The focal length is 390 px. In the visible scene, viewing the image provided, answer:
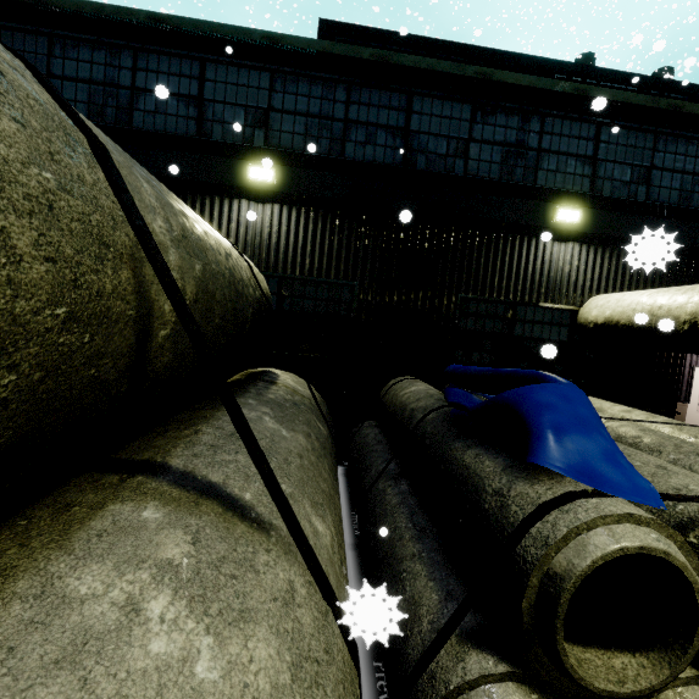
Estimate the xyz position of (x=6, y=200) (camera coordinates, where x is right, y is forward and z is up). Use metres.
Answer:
(-0.81, 0.95, 0.35)

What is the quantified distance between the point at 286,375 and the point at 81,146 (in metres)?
4.33

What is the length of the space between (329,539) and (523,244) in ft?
23.9

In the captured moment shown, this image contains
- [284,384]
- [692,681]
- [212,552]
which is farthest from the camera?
[284,384]

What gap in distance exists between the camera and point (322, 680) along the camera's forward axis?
4.16 ft

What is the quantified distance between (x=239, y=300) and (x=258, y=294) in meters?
1.05

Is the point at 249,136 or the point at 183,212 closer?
the point at 183,212

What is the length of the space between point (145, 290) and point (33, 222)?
2.07ft

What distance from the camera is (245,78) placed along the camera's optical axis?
23.9 feet

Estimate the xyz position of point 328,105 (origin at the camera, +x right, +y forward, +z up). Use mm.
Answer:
(-389, 7413, 4630)

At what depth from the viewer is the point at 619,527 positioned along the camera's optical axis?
6.74 ft

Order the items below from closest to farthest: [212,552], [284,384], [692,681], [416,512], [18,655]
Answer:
[18,655], [212,552], [692,681], [416,512], [284,384]

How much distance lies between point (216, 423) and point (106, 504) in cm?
121

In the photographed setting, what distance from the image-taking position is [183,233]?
2.30 m

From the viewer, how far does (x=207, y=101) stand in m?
7.27

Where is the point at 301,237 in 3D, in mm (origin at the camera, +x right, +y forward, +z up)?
(-895, 7400, 2121)

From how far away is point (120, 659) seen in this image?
0.89 meters

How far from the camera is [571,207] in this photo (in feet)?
25.3

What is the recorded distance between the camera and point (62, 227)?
114 centimetres

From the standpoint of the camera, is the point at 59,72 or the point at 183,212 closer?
the point at 183,212

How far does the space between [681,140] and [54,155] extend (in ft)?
35.8

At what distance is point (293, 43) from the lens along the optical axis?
7034mm

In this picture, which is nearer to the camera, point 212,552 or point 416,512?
point 212,552
